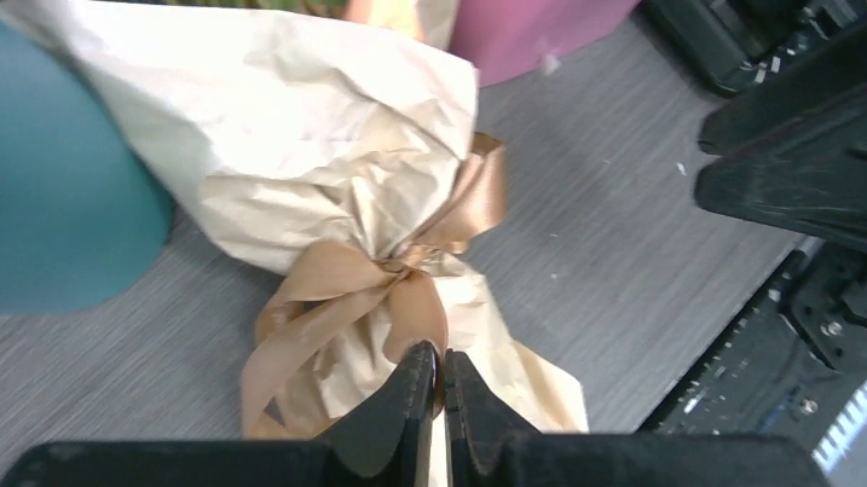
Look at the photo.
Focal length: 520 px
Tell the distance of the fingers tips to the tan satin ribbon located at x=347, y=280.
7.4 cm
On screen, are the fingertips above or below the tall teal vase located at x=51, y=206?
Below
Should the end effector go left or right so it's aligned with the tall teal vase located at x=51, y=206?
Left
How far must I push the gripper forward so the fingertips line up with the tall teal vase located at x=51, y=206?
2.4 cm
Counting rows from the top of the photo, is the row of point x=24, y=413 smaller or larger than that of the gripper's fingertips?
Larger
